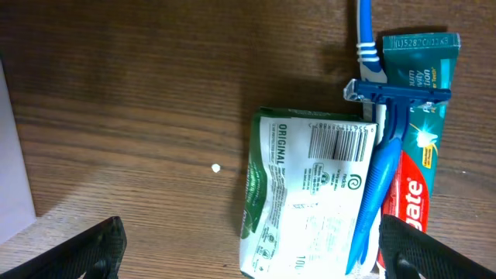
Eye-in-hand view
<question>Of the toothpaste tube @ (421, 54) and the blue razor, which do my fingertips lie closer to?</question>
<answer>the blue razor</answer>
